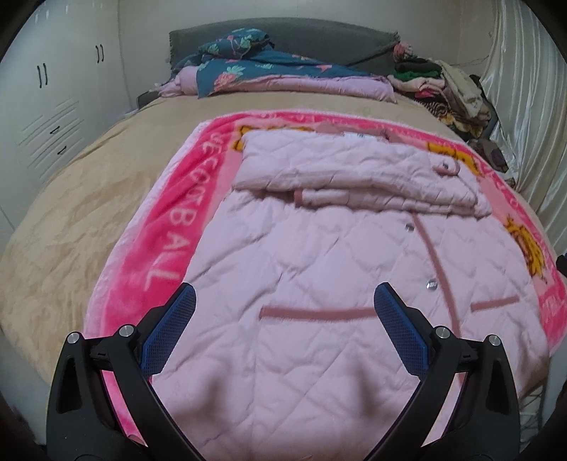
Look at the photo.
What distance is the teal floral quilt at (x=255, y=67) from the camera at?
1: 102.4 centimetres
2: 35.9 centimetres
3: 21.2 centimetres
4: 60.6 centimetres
1: 102.4 centimetres
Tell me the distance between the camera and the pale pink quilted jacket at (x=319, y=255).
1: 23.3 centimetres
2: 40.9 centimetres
1: 23.3 centimetres
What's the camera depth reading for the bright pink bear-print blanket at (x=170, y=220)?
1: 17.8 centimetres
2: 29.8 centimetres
2: 29.8 centimetres
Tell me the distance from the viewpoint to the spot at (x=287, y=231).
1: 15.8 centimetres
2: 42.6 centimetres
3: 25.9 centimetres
3: 25.9 centimetres
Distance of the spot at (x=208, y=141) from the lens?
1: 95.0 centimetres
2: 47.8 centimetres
2: 47.8 centimetres
